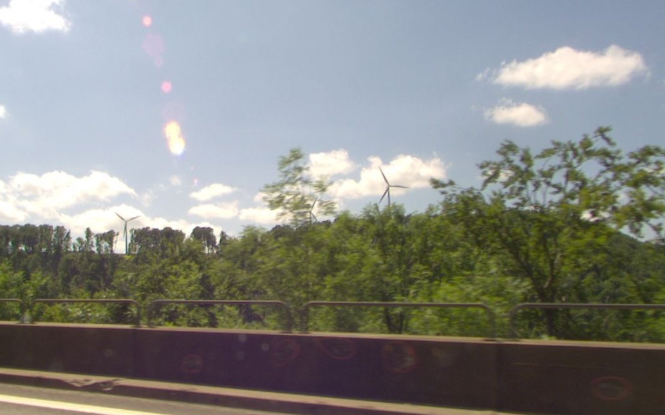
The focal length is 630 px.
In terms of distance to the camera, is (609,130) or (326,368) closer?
(326,368)

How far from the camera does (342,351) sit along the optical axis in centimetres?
769

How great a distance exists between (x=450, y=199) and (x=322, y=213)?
5039 mm

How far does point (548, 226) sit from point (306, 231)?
6412 millimetres

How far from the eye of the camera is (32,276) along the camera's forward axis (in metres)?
23.1

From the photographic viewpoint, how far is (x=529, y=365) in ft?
22.8

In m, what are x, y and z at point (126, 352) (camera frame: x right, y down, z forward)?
(-3.04, 2.05, 8.86)

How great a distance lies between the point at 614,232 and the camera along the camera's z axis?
14010 millimetres

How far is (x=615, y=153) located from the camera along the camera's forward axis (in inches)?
669

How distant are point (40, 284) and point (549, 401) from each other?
2090 cm

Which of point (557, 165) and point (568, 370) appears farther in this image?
point (557, 165)

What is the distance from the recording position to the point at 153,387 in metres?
7.95

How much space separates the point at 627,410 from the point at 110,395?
6.03 metres

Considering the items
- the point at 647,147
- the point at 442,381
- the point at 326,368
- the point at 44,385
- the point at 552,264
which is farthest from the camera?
the point at 552,264

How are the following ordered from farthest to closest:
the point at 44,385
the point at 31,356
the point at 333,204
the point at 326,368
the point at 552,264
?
the point at 552,264
the point at 333,204
the point at 31,356
the point at 44,385
the point at 326,368

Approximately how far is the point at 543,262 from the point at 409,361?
11.2m

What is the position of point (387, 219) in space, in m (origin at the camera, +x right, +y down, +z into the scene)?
(1.82, 0.41, 22.79)

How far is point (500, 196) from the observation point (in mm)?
19130

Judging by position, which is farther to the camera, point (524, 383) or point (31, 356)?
point (31, 356)

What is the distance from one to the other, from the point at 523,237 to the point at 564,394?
1145cm

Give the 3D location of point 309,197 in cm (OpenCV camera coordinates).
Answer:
(-53, -21, 1408)

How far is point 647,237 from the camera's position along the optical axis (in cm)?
1822

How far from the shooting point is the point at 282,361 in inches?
313
